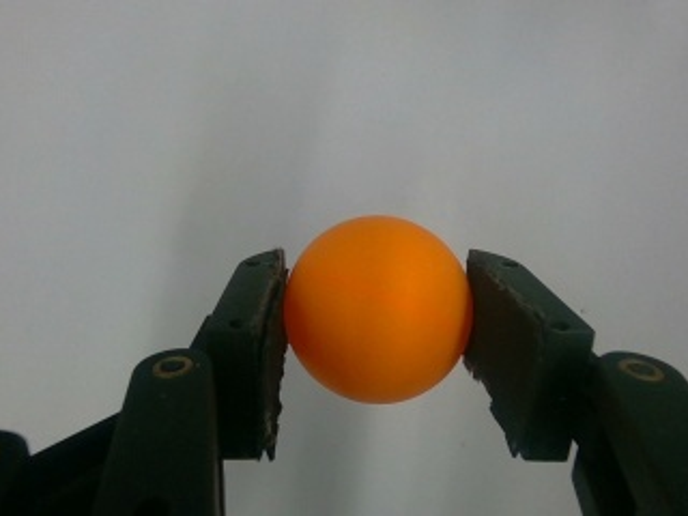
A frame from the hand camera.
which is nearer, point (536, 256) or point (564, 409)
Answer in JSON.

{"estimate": "point (564, 409)"}

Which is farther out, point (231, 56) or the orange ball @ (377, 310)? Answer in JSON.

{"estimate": "point (231, 56)"}

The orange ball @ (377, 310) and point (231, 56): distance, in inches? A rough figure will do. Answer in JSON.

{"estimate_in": 8}

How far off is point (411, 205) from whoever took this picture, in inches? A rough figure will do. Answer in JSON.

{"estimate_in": 8}

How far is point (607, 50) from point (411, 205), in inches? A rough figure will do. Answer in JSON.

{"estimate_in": 4}

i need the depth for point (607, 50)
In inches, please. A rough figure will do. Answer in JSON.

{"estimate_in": 8}

